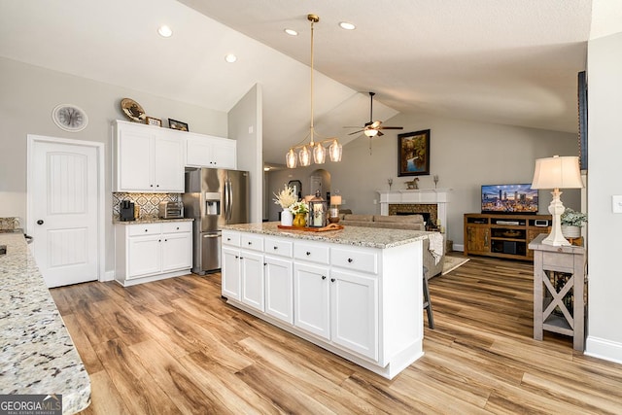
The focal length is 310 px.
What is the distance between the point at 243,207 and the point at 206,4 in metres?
3.06

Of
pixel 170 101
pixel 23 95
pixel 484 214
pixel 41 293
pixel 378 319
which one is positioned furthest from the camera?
pixel 484 214

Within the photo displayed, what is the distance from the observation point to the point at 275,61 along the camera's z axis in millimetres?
5234

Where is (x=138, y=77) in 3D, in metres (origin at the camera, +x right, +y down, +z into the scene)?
(-2.54, -1.92, 4.64)

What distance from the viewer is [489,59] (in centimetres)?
289

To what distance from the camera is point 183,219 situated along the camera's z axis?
16.5 feet

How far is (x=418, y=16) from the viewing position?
237 cm

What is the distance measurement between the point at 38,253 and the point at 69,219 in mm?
553

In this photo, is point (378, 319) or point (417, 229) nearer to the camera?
point (378, 319)

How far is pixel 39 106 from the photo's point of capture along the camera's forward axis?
13.5 feet

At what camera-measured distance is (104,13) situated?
3.62 metres

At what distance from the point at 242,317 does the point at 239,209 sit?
2483 mm

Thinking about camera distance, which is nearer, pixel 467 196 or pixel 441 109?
pixel 441 109

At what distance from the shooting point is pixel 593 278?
2.39 m

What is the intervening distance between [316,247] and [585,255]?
2177mm

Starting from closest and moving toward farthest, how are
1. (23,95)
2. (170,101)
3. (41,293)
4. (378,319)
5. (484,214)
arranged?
1. (41,293)
2. (378,319)
3. (23,95)
4. (170,101)
5. (484,214)

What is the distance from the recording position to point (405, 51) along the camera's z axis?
122 inches

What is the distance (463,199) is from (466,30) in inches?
213

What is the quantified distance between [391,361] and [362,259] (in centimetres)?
72

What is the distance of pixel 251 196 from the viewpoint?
558 cm

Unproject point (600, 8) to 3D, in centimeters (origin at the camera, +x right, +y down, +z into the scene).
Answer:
(180, -124, 196)

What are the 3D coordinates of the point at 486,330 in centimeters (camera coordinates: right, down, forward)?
(160, 113, 287)

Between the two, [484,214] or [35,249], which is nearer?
[35,249]
